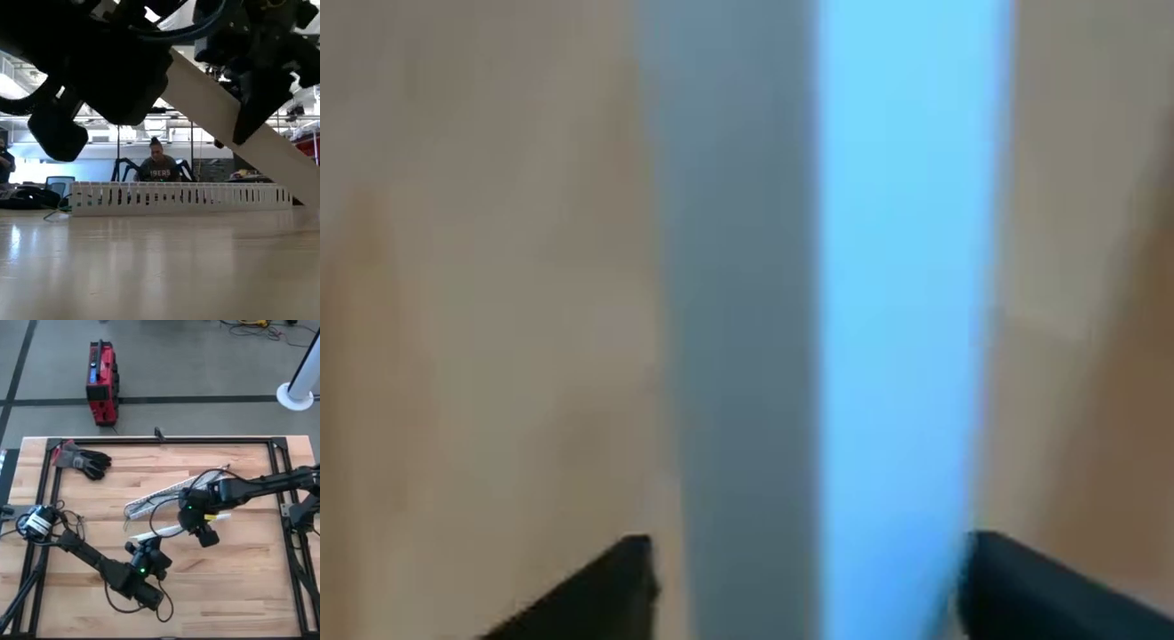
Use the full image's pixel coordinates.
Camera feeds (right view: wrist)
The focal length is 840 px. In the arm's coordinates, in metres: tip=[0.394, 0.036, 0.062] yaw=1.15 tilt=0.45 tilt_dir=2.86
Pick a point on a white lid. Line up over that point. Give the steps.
White lid: at (825, 363)
Where the gripper would land: (842, 580)
Gap right in the image ~ -0.003 m
Gap up in the image ~ 0.023 m
Image right, in the arm's axes = (cos(yaw), sin(yaw)) = (cos(1.15), sin(1.15)) = (0.408, 0.913)
Image up, in the arm's axes = (-sin(yaw), cos(yaw)) = (-0.913, 0.408)
Move = gap right * image right + gap up * image up = -0.003 * (0.408, 0.913) + 0.023 * (-0.913, 0.408) = (-0.022, 0.007) m
New position = tip + move = (0.394, 0.036) + (-0.022, 0.007) = (0.372, 0.043) m
Distance to move = sqrt((-0.022)**2 + 0.007**2) = 0.023 m
Lined up to begin with (within 0.02 m)? 0.023 >= 0.02, so no
